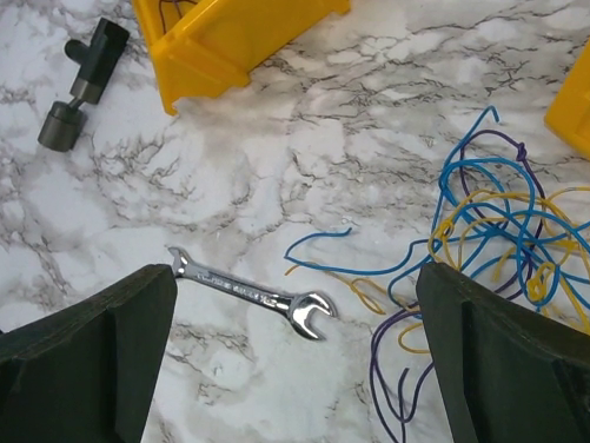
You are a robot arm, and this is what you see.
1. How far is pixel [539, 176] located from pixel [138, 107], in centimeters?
approx 32.4 cm
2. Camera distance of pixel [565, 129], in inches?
I'd say 7.9 in.
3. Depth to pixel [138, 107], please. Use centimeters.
Depth: 40.6 cm.
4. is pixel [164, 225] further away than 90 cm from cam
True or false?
false
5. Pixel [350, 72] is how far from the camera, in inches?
I'd say 11.8 in.
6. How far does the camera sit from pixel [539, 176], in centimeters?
The camera is 23.4 cm from pixel [539, 176].
